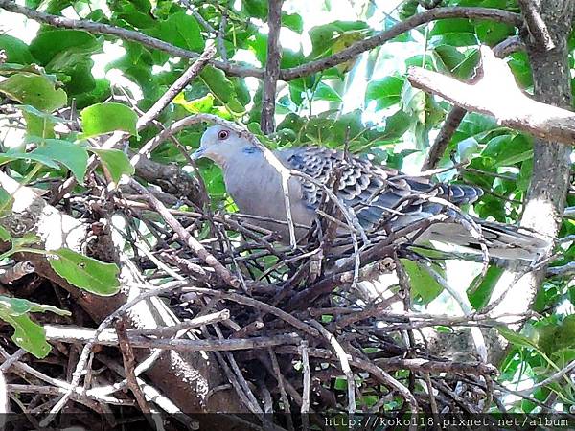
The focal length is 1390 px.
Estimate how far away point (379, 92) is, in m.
1.386
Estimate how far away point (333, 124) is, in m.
1.235
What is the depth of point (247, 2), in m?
1.362
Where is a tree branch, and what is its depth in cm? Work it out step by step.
Pixel: (399, 31)
Opposite edges: (280, 73), (519, 15)
Size in pixels = sqrt((519 - 280)**2 + (73 - 15)**2) = 246 px
True size ~ 22.3 cm
Depth = focal length * true size / size in pixels = 1390 * 22.3 / 246 = 126.0 cm
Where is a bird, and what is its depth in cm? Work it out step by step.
Pixel: (353, 192)
Opposite edges: (192, 155), (548, 244)
Size in pixels = sqrt((548 - 192)**2 + (244 - 155)**2) = 367 px
True size ~ 35.9 cm
Depth = focal length * true size / size in pixels = 1390 * 35.9 / 367 = 136.0 cm
